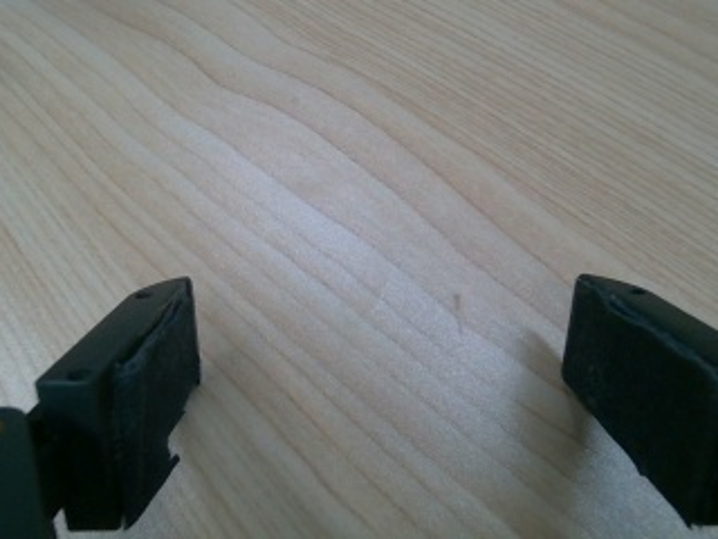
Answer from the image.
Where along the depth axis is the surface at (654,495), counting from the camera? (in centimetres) Estimated at 9.3 cm.
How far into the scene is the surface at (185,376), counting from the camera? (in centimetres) The depth is 8.1 cm.
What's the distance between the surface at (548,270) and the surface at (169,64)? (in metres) Roughly 0.125 m.
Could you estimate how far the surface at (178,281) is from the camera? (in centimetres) It's about 8.3 cm away.
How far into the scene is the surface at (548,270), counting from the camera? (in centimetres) 11.7 cm, roughly.
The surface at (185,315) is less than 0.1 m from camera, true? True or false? True
